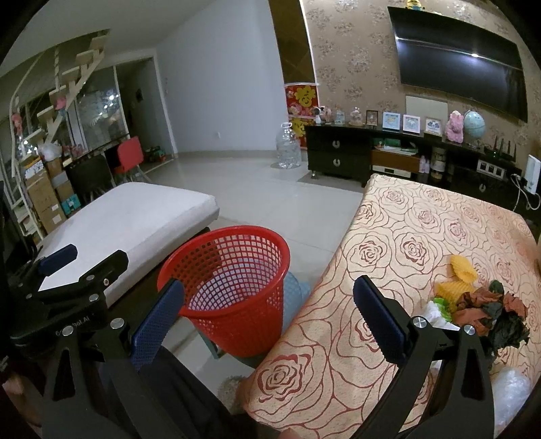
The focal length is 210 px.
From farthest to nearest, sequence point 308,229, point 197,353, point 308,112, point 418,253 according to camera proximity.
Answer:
point 308,112 → point 308,229 → point 197,353 → point 418,253

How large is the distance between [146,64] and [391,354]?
4.450 meters

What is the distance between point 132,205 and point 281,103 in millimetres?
1782

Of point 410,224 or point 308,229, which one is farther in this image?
point 308,229

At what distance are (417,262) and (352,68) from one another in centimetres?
172.7

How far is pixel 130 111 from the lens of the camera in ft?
11.576

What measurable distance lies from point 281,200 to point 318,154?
463 millimetres

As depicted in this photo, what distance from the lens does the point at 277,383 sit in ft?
0.643

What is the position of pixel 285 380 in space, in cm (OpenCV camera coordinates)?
(2.1, 19.1, 19.8)

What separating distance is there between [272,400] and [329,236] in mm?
923

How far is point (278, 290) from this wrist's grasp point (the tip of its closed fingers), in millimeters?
144

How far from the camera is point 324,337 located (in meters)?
0.243

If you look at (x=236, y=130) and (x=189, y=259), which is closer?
(x=189, y=259)

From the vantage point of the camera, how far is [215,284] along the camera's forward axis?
1.352 feet

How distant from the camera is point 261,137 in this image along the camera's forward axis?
226.3cm

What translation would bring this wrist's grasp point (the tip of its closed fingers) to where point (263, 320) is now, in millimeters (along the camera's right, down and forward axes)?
(-8, 100, 138)

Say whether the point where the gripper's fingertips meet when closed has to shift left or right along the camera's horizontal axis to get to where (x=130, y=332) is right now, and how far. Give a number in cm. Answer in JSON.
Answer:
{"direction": "left", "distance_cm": 5.4}

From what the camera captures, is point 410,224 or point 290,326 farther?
point 410,224

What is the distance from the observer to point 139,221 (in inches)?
21.07

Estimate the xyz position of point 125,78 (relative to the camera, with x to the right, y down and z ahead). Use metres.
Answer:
(-3.127, -3.141, 2.914)

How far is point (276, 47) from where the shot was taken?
1505mm

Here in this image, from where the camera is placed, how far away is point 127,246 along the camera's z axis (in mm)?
443

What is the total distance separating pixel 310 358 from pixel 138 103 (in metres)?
4.912

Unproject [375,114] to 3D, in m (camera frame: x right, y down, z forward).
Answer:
(0.730, -0.733, 1.151)

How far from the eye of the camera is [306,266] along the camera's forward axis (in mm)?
896

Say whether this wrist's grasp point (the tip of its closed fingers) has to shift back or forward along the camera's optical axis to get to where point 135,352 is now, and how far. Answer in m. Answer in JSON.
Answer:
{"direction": "back", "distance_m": 0.075}

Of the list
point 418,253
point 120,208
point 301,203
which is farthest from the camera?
point 301,203
